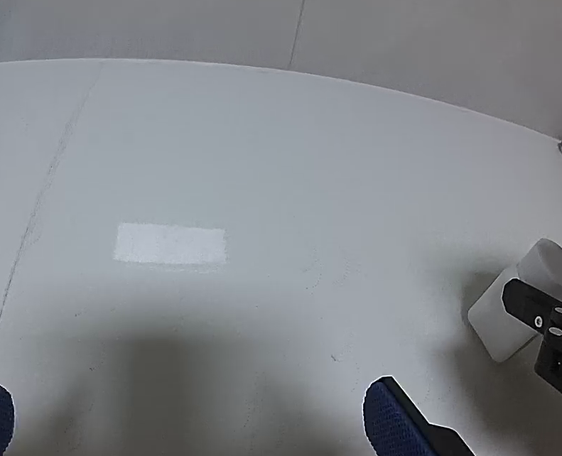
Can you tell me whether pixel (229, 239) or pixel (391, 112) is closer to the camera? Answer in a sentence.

The closer one is pixel (229, 239).

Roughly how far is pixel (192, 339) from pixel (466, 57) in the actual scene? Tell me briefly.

Close to 42.7 centimeters.

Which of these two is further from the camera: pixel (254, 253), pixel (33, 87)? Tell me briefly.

Farther: pixel (33, 87)

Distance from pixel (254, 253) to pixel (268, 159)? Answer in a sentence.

The distance is about 9.3 centimeters.

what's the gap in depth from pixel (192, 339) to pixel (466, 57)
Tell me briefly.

About 23.1 centimeters.

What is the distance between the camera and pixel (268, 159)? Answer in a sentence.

It's 32.1 centimeters away.

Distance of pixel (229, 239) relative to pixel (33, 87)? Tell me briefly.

approx 24.5 centimeters

